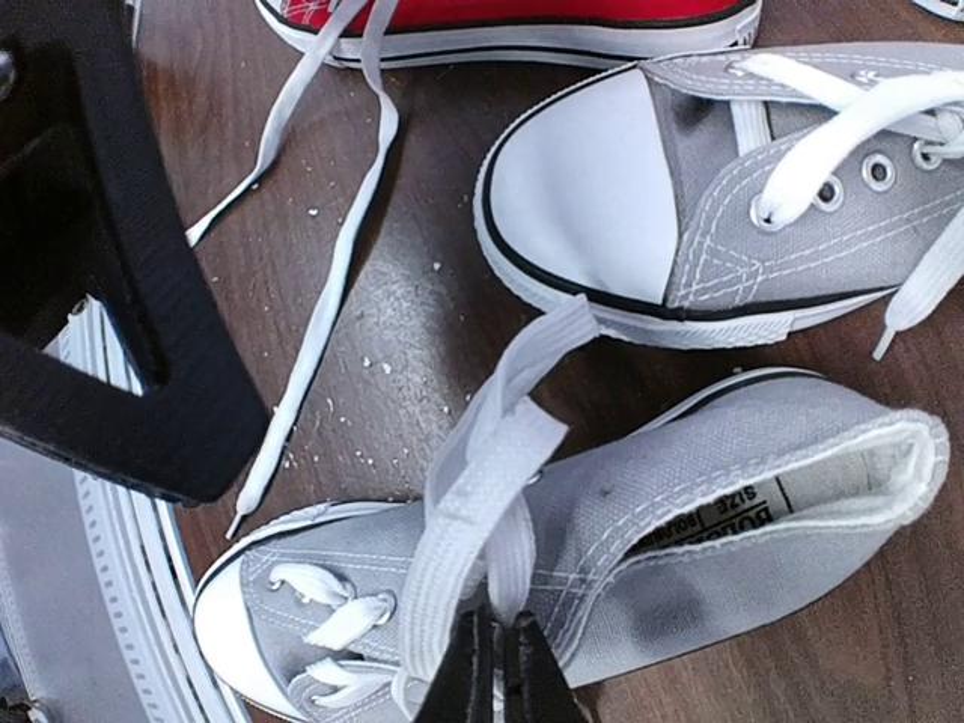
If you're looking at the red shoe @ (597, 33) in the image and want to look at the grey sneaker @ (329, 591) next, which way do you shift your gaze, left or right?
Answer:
left
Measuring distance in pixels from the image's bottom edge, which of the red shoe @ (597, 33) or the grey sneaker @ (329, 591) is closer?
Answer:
the grey sneaker
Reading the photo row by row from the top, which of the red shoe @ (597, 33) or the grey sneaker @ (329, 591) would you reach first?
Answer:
the red shoe
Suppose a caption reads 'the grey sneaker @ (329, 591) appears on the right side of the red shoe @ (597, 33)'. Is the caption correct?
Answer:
no
